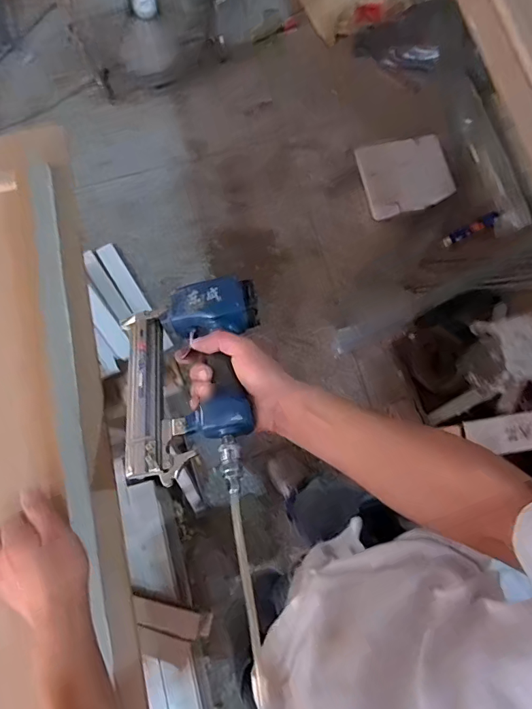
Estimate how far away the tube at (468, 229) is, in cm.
161.5
